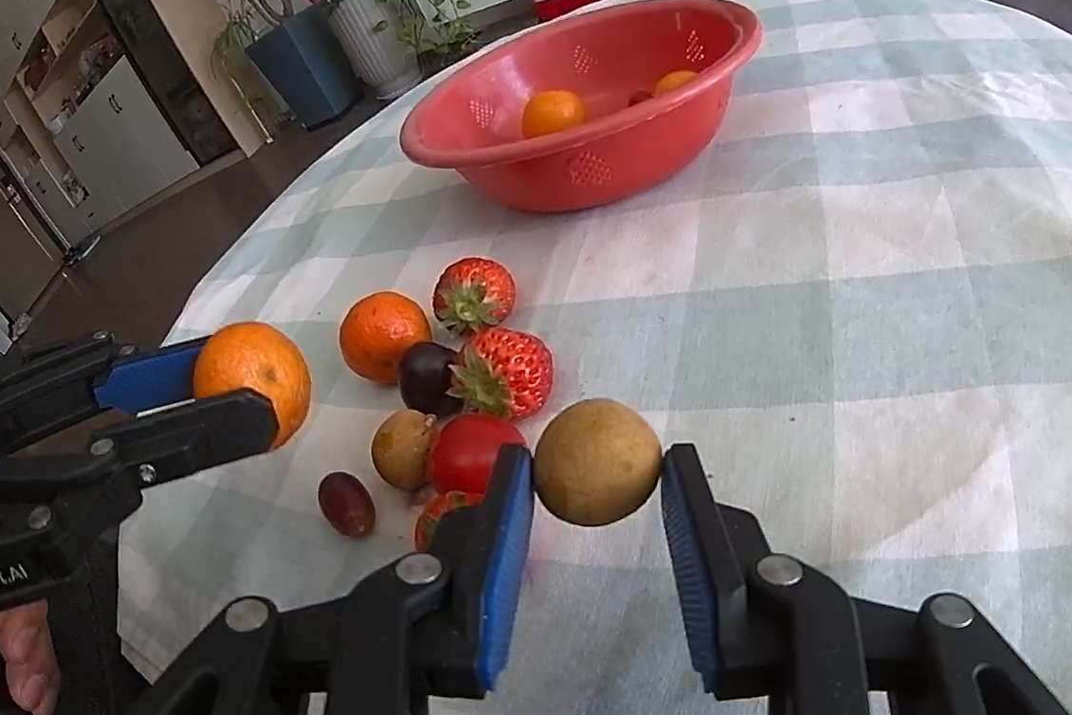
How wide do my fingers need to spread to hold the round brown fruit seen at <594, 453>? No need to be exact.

About 0.03 m

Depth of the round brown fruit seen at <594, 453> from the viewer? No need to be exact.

About 0.11 m

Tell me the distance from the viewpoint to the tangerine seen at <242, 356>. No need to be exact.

About 0.14 m

